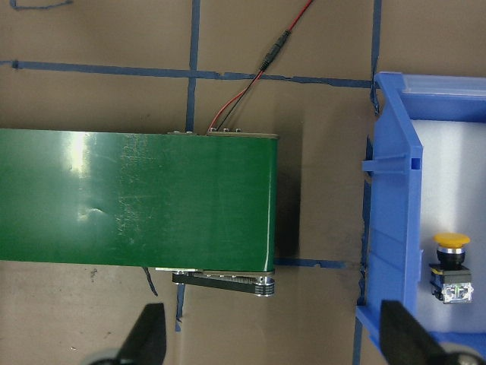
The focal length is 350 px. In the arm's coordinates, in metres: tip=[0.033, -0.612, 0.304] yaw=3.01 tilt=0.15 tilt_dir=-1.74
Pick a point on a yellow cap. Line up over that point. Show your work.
Yellow cap: at (446, 239)
Where the gripper would land: (255, 242)
Gap right in the image ≈ 0.220 m
Gap up in the image ≈ -0.003 m
Image right, in the arm's axes = (cos(yaw), sin(yaw)) = (cos(3.01), sin(3.01)) = (-0.991, 0.131)
Image up, in the arm's axes = (-sin(yaw), cos(yaw)) = (-0.131, -0.991)
Move = gap right * image right + gap up * image up = 0.220 * (-0.991, 0.131) + (-0.003) * (-0.131, -0.991) = (-0.218, 0.032) m
Target = tip + move = (0.033, -0.612) + (-0.218, 0.032) = (-0.185, -0.580) m
Distance to move = sqrt((-0.218)^2 + 0.032^2) = 0.220 m
Lined up before the move (within 0.02 m)? 0.220 >= 0.02, so no
